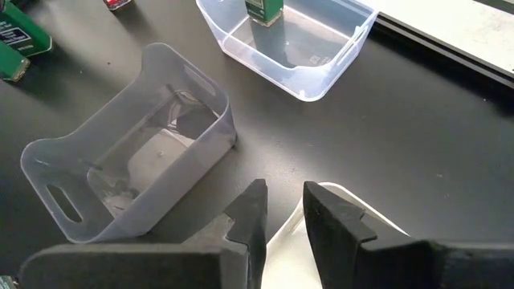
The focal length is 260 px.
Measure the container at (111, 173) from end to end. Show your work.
Real size ≈ 20.1 cm
Edges: (53, 217), (214, 83)
Size in pixels = √((214 − 53)² + (217 − 83)²) = 209 px
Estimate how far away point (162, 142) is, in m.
0.348
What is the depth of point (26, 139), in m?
0.382
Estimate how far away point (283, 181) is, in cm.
31.3
